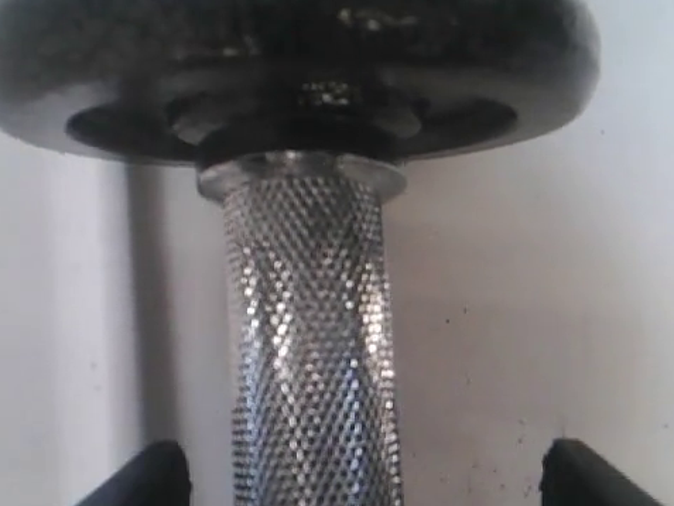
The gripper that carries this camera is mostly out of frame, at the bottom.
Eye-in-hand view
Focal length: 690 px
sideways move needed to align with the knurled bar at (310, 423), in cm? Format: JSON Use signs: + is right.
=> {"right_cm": -0.8}
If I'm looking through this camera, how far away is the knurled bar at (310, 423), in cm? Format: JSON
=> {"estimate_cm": 9.7}
